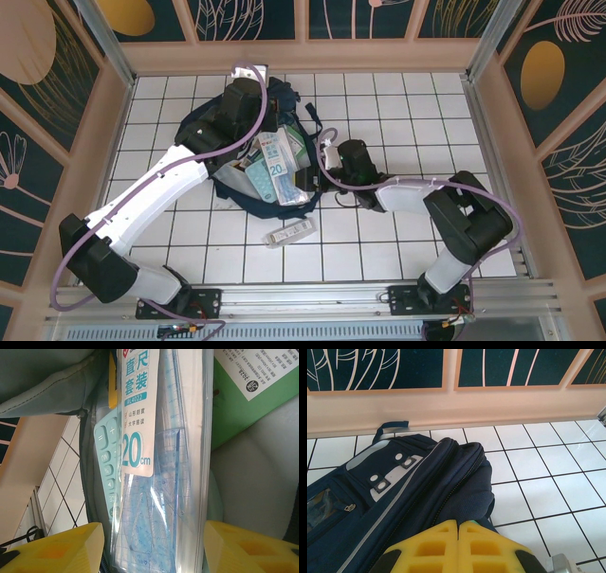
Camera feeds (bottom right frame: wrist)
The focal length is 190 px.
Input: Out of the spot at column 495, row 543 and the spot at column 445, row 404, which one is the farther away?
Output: spot at column 445, row 404
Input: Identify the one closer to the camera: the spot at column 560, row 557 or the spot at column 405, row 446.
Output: spot at column 560, row 557
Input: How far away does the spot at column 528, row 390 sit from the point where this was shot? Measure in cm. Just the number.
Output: 54.2
